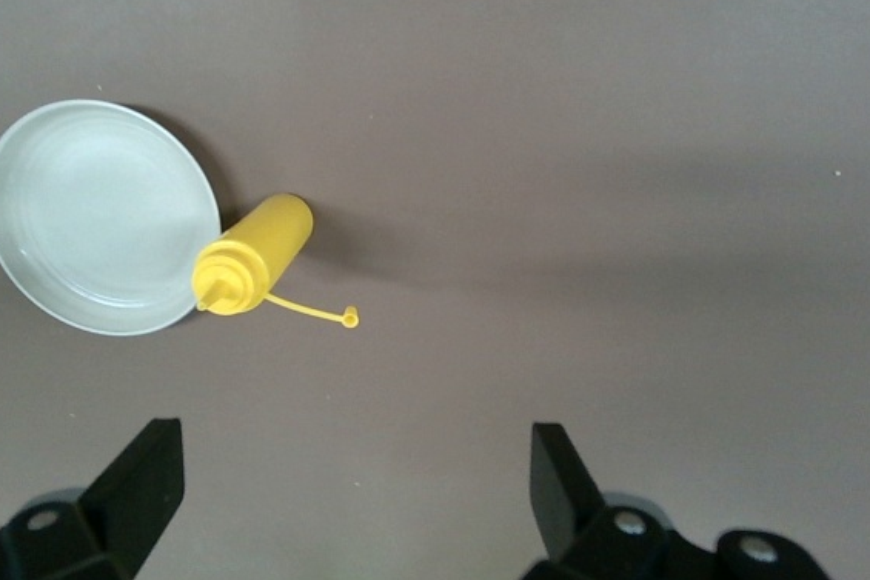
Q1. hmm, the yellow squeeze bottle at (237, 271)... left of my hand or right?
A1. Left.

Q2. In the eye-in-hand camera, how far vertically is the yellow squeeze bottle at (237, 271) from the gripper's approach line?
A2. Up: 0.009 meters.

Q3. How far must the jaws travel forward to reach the level of the yellow squeeze bottle at (237, 271)?
A3. Roughly 0.181 meters.

